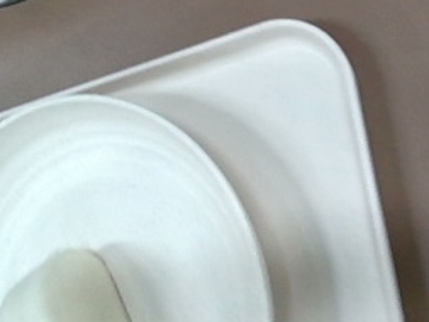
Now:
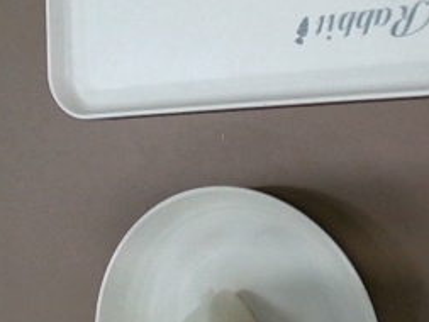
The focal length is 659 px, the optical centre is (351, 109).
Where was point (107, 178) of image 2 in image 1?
out of view
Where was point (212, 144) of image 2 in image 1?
out of view
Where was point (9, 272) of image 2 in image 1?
out of view
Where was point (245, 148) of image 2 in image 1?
out of view
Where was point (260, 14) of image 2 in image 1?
out of view
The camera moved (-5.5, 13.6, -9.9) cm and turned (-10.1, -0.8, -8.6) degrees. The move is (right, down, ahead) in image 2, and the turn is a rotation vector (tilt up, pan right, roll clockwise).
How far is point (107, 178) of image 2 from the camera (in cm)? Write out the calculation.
Same point in image 1: out of view, so can't triangulate
Estimated depth ≈ 44.9 cm
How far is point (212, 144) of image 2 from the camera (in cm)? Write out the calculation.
Same point in image 1: out of view, so can't triangulate
Estimated depth ≈ 41.9 cm
